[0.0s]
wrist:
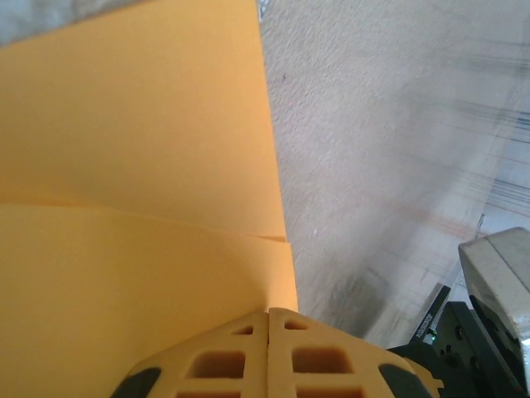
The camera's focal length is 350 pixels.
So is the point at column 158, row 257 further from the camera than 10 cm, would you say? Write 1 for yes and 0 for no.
0
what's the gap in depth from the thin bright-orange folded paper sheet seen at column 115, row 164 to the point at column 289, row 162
Approx. 3.3 cm.
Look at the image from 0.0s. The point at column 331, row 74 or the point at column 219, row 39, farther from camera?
The point at column 331, row 74.
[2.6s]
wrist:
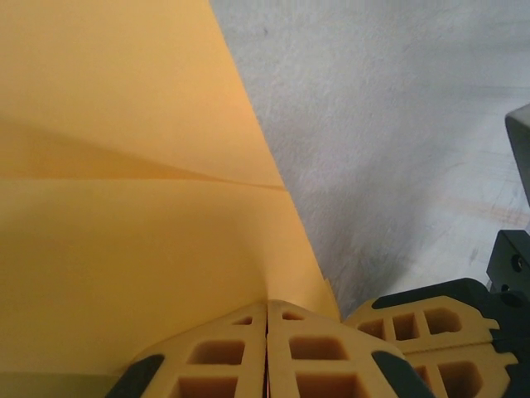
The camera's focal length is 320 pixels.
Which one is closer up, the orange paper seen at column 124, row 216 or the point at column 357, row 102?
The orange paper seen at column 124, row 216.
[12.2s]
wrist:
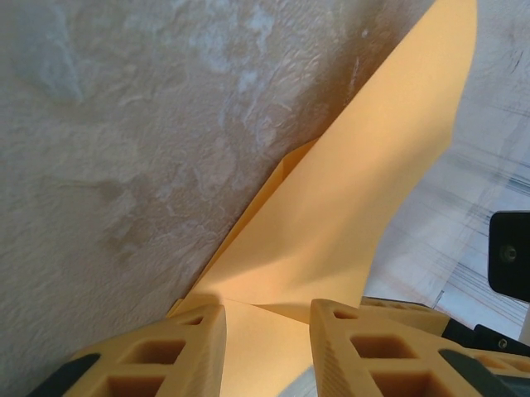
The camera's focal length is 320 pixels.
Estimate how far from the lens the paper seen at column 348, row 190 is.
Approx. 11.1 cm.
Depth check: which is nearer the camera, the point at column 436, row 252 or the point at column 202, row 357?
The point at column 202, row 357.
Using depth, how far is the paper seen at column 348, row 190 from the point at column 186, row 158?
Approx. 6.7 cm.
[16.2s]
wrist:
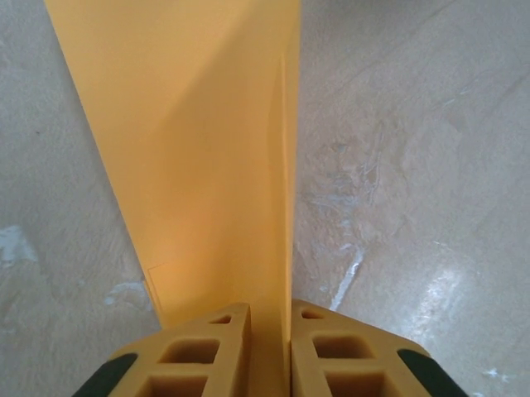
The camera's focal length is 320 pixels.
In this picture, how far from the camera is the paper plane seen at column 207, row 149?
Approx. 10.8 cm.
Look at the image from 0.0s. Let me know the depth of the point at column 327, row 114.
Approx. 8.7 cm.
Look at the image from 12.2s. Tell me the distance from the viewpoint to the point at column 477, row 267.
Approx. 59.4 cm.
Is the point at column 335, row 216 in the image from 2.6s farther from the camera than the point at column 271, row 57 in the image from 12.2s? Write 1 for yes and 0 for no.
1
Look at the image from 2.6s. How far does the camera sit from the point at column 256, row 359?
Approx. 6.2 cm.
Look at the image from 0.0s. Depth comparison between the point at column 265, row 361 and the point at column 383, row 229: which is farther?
The point at column 383, row 229.
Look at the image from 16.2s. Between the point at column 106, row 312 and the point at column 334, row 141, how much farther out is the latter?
Approx. 2.2 cm.
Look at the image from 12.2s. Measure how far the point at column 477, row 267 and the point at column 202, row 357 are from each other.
Approx. 67.8 cm.
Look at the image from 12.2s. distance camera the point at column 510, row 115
Approx. 26.7 cm.
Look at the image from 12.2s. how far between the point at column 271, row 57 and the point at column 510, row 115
Approx. 29.2 cm.
